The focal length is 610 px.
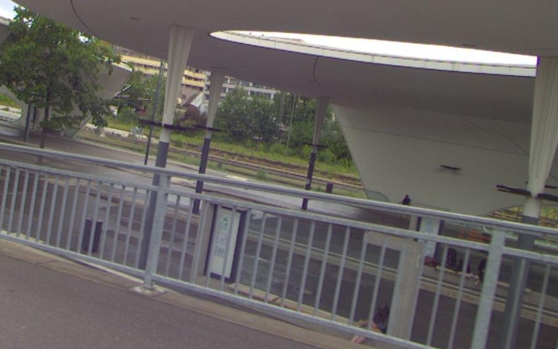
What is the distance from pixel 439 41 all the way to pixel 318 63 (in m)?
10.9

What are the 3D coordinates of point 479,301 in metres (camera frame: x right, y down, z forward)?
(6.54, 4.07, 21.64)

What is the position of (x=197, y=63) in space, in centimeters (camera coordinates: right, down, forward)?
(-367, -479, 2682)

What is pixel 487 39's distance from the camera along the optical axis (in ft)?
40.3

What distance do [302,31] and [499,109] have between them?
47.1 feet

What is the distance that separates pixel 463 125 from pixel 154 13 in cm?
3065

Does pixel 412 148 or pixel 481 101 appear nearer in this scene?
pixel 481 101

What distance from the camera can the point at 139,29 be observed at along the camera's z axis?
1838 centimetres

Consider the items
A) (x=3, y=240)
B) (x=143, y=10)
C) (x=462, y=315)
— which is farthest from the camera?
(x=462, y=315)

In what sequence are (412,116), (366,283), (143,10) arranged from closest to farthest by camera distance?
(143,10), (366,283), (412,116)

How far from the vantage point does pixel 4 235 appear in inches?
687

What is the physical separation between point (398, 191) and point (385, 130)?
435 cm

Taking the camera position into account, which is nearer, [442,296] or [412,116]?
[442,296]

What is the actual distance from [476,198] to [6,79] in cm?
3131

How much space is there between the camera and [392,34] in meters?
13.2

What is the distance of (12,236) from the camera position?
1759 cm

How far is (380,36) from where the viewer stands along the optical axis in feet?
44.6

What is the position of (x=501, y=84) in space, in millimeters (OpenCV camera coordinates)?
(7455, -2964, 21898)

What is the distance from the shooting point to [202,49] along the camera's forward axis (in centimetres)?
2393

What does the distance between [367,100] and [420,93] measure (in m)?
7.67

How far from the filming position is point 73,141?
54581 millimetres

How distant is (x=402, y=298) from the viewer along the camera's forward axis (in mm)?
13983

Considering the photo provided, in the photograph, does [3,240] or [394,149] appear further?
[394,149]
